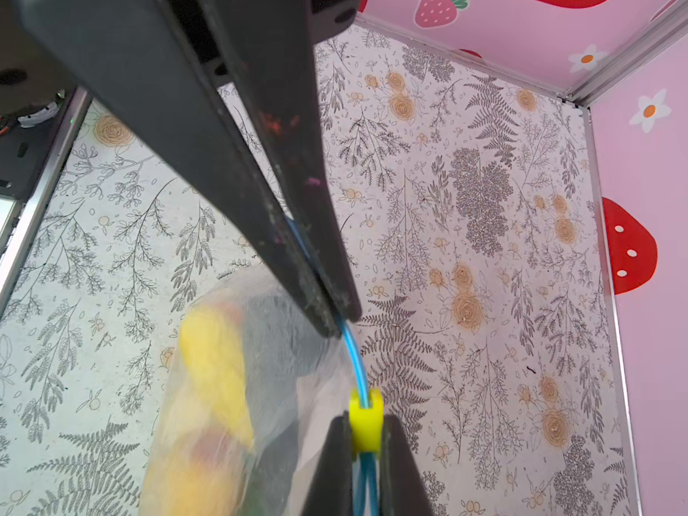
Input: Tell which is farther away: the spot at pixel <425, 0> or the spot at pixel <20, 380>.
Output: The spot at pixel <425, 0>.
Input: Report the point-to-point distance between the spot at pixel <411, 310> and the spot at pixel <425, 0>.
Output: 45.1 centimetres.
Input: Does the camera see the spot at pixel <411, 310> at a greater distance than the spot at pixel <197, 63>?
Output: Yes.
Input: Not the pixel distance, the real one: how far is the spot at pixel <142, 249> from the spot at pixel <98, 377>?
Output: 11.5 centimetres.
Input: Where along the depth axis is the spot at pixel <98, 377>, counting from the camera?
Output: 36.1 centimetres.
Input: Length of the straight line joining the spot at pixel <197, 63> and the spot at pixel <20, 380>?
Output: 39.6 centimetres.
